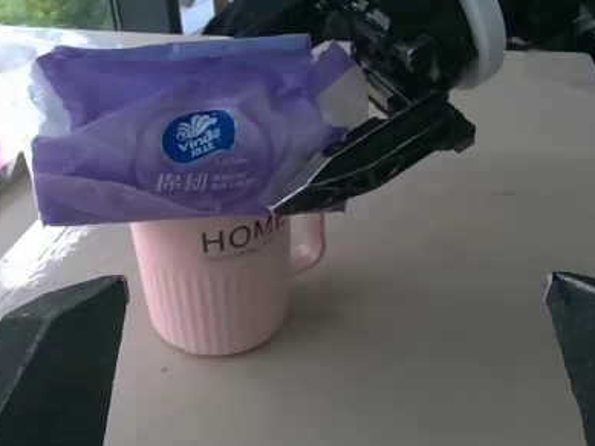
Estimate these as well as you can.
I want to know how far the point at (222,292) is from the camera. No need to be exact. Spell it out.

eleven inches

the depth at the mug near (231,289)? No need to be exact. Spell it out.

eleven inches

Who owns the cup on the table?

The photo can't tell us that.

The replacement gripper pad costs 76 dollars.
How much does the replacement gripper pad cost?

76 dollars.

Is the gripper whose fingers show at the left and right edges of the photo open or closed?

It is open.

What's the range from the camera to the point at (243,258)? No need to be exact. Spell it out.

eleven inches

Estimate the real-world distance between the point at (273,433) and the point at (182,393). No need to be exact. Spell it out.

two inches

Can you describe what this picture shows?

A black robot arm holds a purple Vinda packet in front of a pink mug on a pale table, with two dark gripper fingers at the left and right edges of the view.

